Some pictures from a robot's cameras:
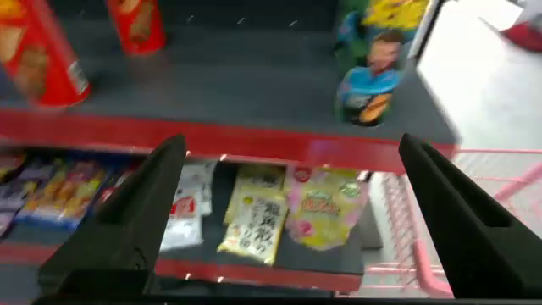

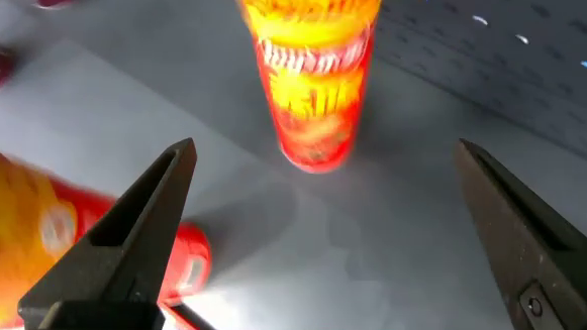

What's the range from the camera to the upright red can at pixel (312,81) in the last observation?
16.7 centimetres

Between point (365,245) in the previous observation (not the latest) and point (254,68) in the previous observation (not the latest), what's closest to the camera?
point (254,68) in the previous observation (not the latest)

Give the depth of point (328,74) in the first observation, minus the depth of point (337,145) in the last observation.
16.6 centimetres

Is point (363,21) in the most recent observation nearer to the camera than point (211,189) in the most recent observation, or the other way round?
point (363,21) in the most recent observation

